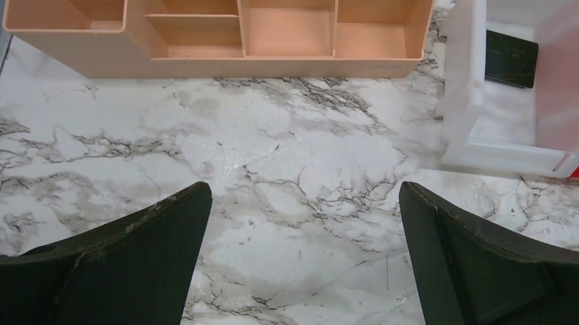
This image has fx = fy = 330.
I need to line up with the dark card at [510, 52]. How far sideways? Right 8.3 inches
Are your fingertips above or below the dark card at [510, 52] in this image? Below
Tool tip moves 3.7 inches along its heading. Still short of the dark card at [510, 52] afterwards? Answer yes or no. Yes
